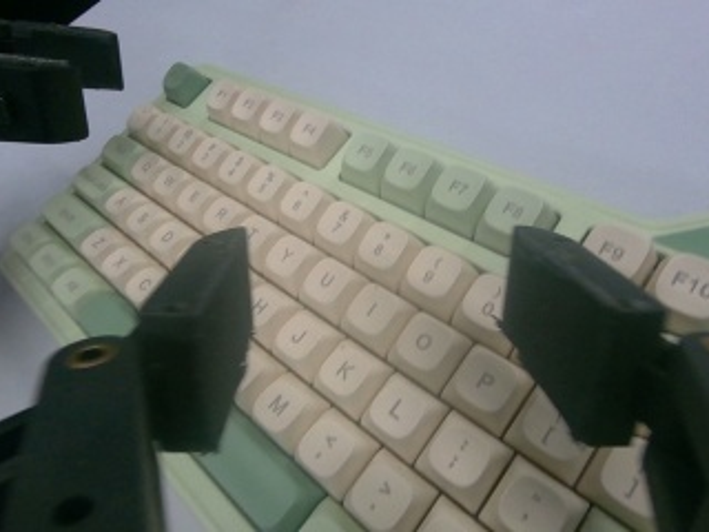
### What depth would a depth sensor at the camera report for the keyboard seen at (353, 267)? [meters] No need to be exact. Just the number.
0.15

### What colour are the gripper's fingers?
Black or very dark grey

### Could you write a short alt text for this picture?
A green and cream keyboard on a pale surface, seen past the dark fingers of a gripper.

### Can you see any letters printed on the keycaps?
Yes, many of the keycaps have letters printed on them.

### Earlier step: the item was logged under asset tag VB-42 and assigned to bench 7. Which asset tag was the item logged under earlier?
VB-42

### Could you check if point (298, 275) is closer to the camera than 0.29m? Yes or no?
yes

